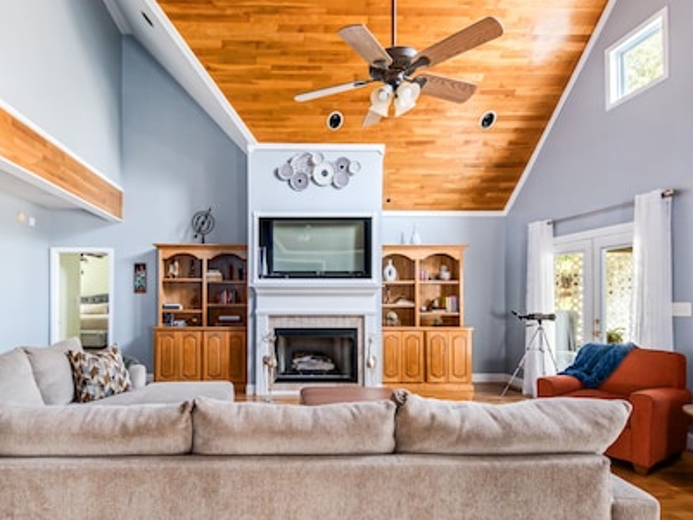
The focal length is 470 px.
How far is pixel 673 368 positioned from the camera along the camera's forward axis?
12.9 ft

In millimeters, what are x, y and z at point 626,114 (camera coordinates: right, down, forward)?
(2573, -1337, 4999)

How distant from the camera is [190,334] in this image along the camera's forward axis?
5.74 metres

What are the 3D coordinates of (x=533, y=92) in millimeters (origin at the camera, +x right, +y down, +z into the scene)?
(2031, -1856, 5827)

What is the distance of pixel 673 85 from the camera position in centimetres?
448

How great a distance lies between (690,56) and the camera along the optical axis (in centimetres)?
432

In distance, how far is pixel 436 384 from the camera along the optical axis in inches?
241

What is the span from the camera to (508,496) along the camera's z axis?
1419mm

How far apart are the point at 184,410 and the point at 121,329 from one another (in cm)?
540

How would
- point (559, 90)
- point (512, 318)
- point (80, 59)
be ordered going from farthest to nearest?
point (512, 318)
point (559, 90)
point (80, 59)

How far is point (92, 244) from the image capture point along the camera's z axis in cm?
604

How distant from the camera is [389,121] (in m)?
5.86

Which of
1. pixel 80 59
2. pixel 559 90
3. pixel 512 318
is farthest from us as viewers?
pixel 512 318

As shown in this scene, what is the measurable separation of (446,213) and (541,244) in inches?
56.0

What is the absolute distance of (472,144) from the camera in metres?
6.23

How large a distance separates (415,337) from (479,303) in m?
1.37

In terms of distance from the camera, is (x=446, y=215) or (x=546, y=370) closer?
(x=546, y=370)

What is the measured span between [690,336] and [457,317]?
278 cm

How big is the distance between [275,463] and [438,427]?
504 millimetres

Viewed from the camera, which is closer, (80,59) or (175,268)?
(80,59)

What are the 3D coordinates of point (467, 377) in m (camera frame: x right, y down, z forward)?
(1.50, 1.53, 6.20)

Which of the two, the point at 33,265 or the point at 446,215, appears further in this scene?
the point at 446,215

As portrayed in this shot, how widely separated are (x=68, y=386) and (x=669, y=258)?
15.9 ft
